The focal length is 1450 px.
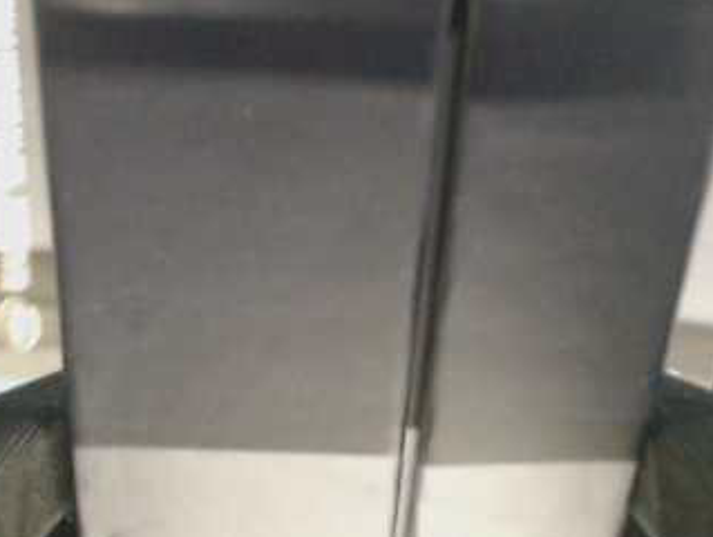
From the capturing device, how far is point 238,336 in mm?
111

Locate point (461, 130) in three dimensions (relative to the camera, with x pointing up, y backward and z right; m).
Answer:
(0.009, -0.099, 0.007)

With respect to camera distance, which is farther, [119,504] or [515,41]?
[119,504]

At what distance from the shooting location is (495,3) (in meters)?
0.09

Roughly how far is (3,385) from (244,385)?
0.652 ft

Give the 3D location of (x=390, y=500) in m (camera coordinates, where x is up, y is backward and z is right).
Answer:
(-0.020, -0.127, 0.003)

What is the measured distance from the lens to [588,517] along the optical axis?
128mm

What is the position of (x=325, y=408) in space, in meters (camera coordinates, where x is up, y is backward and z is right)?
(-0.011, -0.118, -0.003)

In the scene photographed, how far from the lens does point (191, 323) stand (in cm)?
11.0

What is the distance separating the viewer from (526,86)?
9.7 cm

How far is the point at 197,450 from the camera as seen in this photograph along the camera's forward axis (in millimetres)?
120

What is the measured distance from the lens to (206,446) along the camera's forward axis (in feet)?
0.39

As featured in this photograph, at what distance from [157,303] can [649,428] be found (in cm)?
4.4

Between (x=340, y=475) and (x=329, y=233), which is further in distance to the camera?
(x=340, y=475)

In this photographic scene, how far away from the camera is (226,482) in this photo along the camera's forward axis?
0.402ft

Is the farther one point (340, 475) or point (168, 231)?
point (340, 475)

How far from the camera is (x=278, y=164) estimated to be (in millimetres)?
99

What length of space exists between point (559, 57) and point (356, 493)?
47mm
